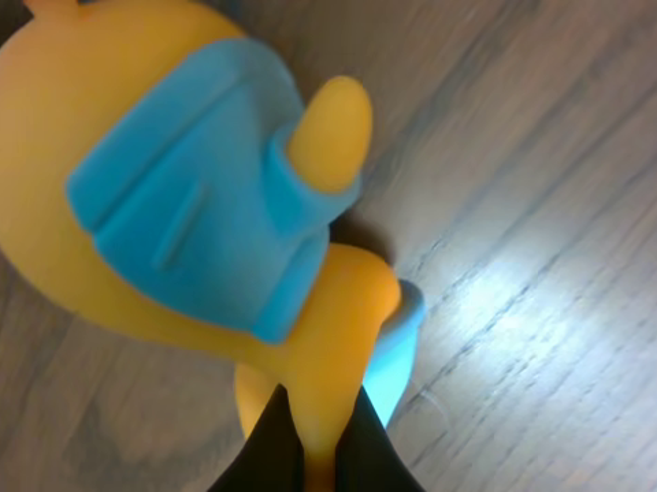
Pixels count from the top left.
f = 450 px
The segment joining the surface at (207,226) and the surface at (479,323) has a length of 3.1 inches.
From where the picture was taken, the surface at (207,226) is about 3.0 inches away.
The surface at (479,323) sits 4.7 inches from the camera.
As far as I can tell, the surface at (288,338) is 3.4 inches from the camera.
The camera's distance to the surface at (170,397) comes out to 5.0 inches.
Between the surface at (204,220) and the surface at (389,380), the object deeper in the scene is the surface at (389,380).
